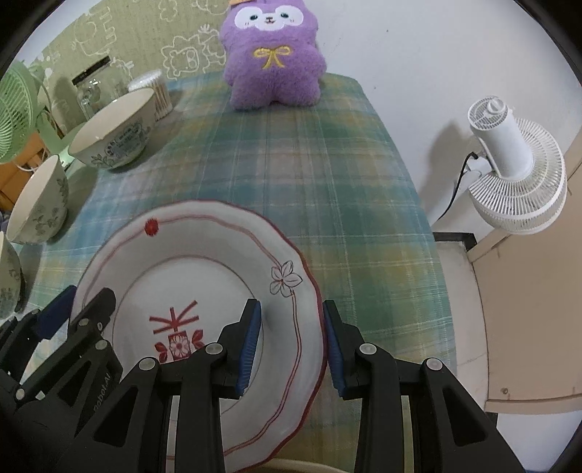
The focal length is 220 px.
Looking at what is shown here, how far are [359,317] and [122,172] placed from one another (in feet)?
0.978

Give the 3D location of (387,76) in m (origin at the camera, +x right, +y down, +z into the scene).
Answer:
(0.193, -0.337, 0.311)

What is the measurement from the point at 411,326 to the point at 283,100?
0.284 metres

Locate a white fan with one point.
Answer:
[517,167]

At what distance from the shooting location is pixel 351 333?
0.089m

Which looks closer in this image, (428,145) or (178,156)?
(178,156)

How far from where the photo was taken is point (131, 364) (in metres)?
0.112

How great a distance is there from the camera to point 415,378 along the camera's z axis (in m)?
0.064

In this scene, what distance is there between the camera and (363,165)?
0.663 feet

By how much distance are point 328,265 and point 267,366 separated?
3.19 inches

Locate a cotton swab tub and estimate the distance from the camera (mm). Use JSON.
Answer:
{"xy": [162, 98], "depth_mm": 234}

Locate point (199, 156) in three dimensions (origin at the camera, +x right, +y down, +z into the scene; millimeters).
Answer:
(-96, -98, 210)

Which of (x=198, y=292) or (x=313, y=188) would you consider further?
(x=313, y=188)

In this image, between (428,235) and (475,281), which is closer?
(428,235)

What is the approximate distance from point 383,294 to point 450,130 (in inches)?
21.27

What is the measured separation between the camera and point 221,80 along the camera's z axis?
0.966 ft

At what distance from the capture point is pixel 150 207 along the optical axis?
7.14 inches

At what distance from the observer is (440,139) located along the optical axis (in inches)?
17.02

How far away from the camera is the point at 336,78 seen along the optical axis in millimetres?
302

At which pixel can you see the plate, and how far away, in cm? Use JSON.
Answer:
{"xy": [188, 262], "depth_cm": 14.7}
